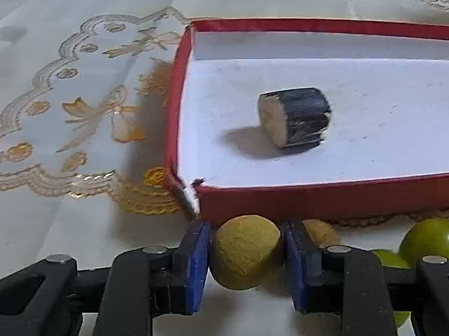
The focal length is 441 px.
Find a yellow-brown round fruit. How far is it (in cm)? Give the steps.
Pixel: (243, 252)
Edges: (244, 290), (247, 215)
Span in the image = √((247 - 244)² + (290 - 215)²) = 75 px
True span ≈ 2.5 cm
Depth = focal length · true span / span in the image = 441 · 2.5 / 75 = 14.7 cm
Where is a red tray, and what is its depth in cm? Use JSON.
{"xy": [367, 196], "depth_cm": 20.1}
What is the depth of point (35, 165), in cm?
24.4
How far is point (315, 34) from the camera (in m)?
0.361
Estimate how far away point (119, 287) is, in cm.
8.2
